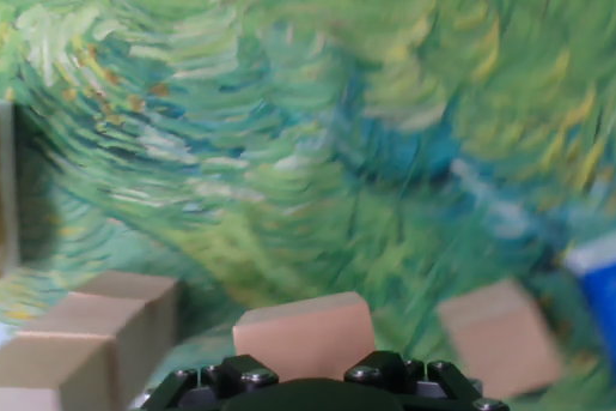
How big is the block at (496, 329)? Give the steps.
Actual size ~ 7.7 cm
Endpoints: (477, 291), (527, 390)
Apparent size = sqrt((527 - 477)**2 + (390 - 291)**2) = 111 px
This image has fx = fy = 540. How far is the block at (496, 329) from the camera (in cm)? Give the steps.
Depth = focal length * actual size / apparent size = 540 * 7.7 / 111 = 37.5 cm
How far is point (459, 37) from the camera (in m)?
0.39
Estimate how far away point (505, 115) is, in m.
0.40
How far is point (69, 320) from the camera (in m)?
0.34
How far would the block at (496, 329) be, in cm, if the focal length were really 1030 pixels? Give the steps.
Depth = focal length * actual size / apparent size = 1030 * 7.7 / 111 = 71.5 cm
